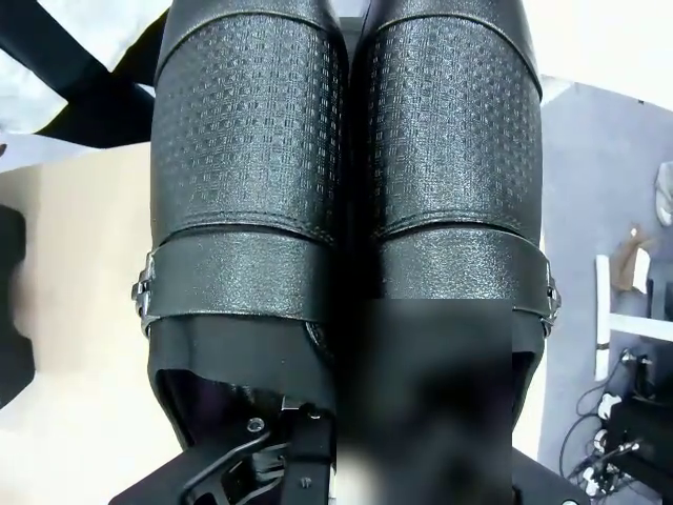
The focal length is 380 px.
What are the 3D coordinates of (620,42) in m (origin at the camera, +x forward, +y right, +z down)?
(0.357, 0.391, -0.300)

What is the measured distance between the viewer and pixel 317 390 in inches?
3.97

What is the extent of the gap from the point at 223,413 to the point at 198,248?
0.179 ft

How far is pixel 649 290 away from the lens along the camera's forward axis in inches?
48.22

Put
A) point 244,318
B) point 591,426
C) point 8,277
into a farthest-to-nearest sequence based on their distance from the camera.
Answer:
point 591,426 → point 8,277 → point 244,318

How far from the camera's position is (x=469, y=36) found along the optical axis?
10.5cm

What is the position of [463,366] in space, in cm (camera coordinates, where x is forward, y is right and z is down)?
(8.8, 3.1, 2.6)

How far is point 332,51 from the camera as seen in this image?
0.12 metres

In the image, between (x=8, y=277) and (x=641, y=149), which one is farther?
(x=641, y=149)

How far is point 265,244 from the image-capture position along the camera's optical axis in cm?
10.3

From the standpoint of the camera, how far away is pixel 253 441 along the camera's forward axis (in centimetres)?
9.8

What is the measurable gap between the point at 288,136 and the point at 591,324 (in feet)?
4.95

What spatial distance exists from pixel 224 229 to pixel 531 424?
342 millimetres

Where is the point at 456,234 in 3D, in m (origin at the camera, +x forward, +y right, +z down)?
(0.101, 0.033, -0.007)

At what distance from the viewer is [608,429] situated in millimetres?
1134

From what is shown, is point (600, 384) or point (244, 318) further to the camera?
point (600, 384)

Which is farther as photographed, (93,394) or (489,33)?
(93,394)

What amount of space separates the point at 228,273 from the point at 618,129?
1.78 m

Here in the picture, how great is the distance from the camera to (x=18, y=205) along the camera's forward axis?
28.8cm

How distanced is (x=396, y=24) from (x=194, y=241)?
97mm

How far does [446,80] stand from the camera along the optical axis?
106 millimetres

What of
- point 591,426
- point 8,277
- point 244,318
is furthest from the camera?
point 591,426

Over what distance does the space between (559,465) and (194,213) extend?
167.2 cm
